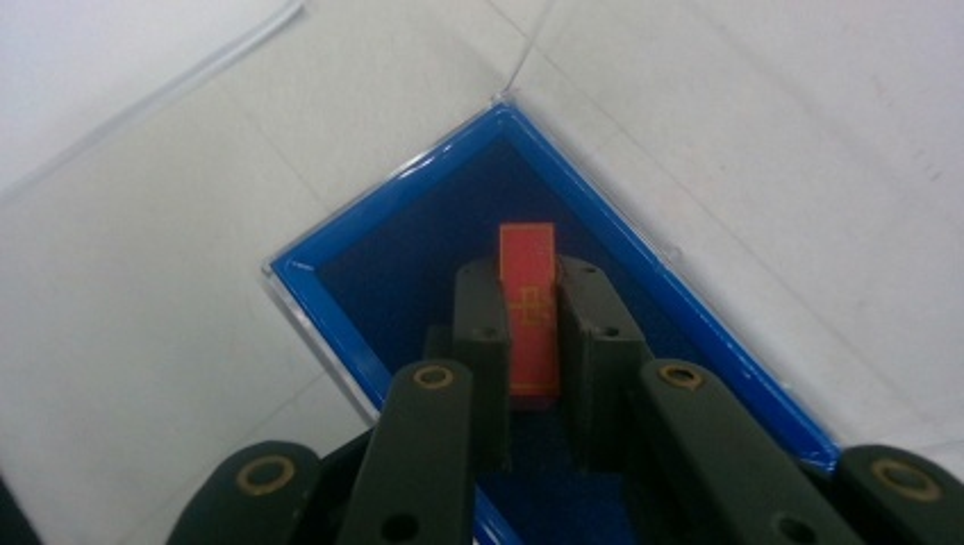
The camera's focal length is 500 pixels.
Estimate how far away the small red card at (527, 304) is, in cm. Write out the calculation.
Actual span ≈ 3.7 cm
Opposite edges: (526, 223), (530, 402)
Span in pixels = √((530 − 526)² + (402 − 223)²) = 179 px
Depth = focal length × actual span ÷ span in pixels = 500 × 3.7 ÷ 179 = 10.3 cm
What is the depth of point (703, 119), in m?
0.167
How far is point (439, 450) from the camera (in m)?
0.057
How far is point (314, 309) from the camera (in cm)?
12.6
